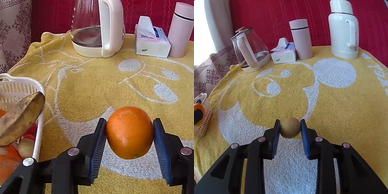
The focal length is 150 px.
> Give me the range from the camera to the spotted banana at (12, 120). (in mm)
The depth is 143 mm.
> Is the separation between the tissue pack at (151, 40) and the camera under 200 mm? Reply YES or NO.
NO
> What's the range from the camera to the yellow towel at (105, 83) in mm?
Depth: 300 mm.
